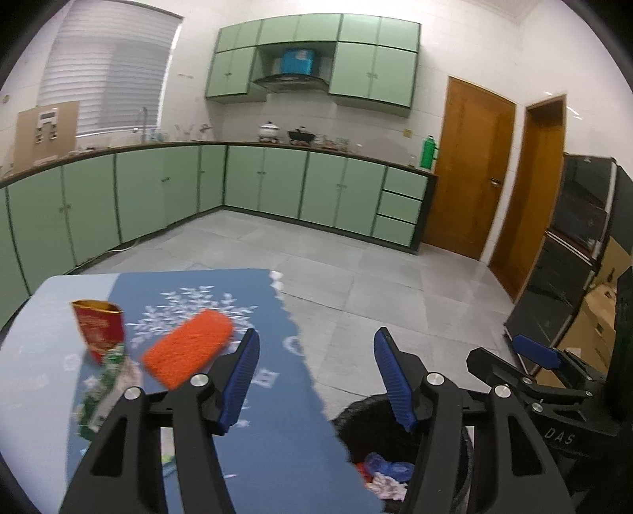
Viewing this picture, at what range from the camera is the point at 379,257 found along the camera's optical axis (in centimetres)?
198.7

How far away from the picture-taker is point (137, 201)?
141.5 cm

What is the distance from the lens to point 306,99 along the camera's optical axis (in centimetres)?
227.4

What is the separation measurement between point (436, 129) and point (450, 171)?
47.9cm

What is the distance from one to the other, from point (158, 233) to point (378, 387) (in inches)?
80.44

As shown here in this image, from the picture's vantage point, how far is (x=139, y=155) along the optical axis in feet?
4.172

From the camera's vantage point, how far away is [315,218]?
2.307 meters

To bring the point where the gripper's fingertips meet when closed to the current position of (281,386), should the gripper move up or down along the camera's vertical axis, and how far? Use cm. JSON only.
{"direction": "down", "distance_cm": 10.0}

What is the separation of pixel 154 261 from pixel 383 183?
192.6 cm

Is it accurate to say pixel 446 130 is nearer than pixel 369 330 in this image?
No

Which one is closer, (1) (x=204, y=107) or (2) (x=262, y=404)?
(2) (x=262, y=404)

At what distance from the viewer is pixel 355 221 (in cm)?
220.2

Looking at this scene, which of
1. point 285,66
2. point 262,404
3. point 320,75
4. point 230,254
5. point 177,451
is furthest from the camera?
point 320,75

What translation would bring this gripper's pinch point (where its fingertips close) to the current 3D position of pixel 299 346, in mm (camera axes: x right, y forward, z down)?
(-23, 182, 68)

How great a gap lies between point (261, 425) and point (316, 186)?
7.124 ft

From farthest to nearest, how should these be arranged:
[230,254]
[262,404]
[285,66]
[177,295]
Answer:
[285,66] → [230,254] → [177,295] → [262,404]

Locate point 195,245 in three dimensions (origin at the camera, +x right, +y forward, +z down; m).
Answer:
(-0.922, 1.673, -0.179)

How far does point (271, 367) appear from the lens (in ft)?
0.906

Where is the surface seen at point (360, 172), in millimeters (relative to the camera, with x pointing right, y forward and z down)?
(383, 1998, -858)

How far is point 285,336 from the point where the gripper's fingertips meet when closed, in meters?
0.205

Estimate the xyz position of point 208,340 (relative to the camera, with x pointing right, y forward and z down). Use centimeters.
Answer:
(-13.8, 27.7, 9.1)

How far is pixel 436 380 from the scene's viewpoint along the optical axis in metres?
0.071

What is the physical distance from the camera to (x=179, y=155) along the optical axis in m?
1.658

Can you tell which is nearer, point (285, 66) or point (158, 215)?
point (158, 215)

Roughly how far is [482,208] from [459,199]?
31.6 cm

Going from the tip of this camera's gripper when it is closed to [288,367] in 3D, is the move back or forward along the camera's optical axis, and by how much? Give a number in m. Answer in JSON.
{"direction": "forward", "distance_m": 0.147}

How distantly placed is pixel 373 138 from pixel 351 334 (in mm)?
2134
